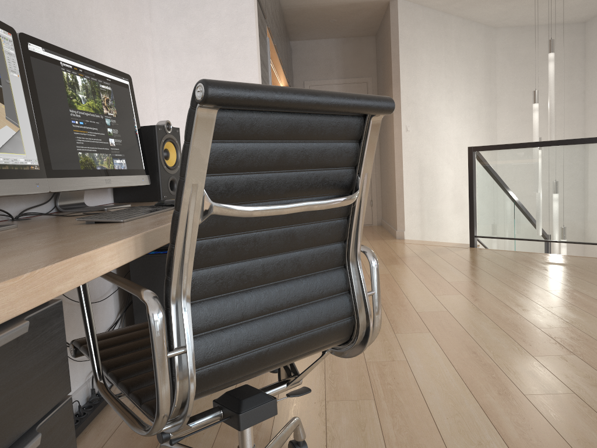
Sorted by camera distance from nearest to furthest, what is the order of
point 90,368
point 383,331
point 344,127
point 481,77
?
point 344,127 → point 90,368 → point 383,331 → point 481,77

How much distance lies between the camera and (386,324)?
2.81 metres

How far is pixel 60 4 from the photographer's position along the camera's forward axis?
1.91m

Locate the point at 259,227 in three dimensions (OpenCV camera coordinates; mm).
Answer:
(-75, 6, 983)

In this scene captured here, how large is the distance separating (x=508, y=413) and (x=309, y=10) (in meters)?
5.32

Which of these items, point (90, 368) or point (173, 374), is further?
point (90, 368)

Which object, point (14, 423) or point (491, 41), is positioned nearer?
point (14, 423)

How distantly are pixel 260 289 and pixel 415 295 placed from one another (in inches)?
100.0

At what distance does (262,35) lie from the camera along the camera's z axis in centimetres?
330

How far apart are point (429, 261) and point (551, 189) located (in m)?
1.25

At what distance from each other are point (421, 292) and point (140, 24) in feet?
7.77

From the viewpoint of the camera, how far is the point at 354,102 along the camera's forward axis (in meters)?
0.97

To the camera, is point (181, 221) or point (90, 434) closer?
point (181, 221)

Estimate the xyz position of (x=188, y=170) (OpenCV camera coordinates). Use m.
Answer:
(-0.17, -0.09, 0.82)

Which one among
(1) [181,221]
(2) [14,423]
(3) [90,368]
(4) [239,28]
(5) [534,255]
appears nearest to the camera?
(2) [14,423]

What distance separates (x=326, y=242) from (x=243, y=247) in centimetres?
23

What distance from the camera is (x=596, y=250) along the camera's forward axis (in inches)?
282

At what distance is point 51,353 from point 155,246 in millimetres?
421

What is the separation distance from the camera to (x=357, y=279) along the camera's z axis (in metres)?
1.19

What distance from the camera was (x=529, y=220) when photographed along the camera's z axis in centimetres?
475

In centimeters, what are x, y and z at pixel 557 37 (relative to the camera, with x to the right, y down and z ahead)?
(361, -261, 722)

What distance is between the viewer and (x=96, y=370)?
107 cm

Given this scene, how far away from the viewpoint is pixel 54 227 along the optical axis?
3.86 feet
